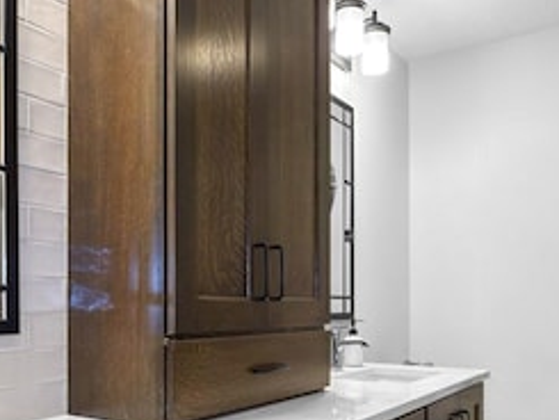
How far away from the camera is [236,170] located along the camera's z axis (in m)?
1.45

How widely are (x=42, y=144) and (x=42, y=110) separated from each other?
77 mm

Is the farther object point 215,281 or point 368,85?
point 368,85

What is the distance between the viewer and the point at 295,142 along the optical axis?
5.63ft

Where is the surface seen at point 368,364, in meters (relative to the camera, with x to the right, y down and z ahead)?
(0.40, 0.71, 2.71)

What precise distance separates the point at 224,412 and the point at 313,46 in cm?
108

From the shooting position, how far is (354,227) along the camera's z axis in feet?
9.21

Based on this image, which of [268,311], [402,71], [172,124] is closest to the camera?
[172,124]

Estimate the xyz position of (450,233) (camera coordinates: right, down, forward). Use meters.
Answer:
(0.88, 0.15, 3.22)

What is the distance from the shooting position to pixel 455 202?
3.23 metres

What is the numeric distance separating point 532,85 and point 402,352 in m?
1.44

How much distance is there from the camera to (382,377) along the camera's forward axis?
2.36m

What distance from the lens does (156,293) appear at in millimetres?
1245

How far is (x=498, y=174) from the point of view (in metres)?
3.14

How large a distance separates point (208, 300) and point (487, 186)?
220 cm

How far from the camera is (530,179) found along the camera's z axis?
9.99ft

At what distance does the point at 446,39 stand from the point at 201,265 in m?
2.36

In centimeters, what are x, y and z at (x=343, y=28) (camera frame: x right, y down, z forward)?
(23, -65, 244)

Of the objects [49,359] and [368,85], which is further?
[368,85]

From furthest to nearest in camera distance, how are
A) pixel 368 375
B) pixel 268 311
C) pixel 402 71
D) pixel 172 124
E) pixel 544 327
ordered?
pixel 402 71 → pixel 544 327 → pixel 368 375 → pixel 268 311 → pixel 172 124

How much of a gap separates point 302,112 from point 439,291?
177 centimetres

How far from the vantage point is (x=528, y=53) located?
316 centimetres

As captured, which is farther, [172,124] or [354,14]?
[354,14]
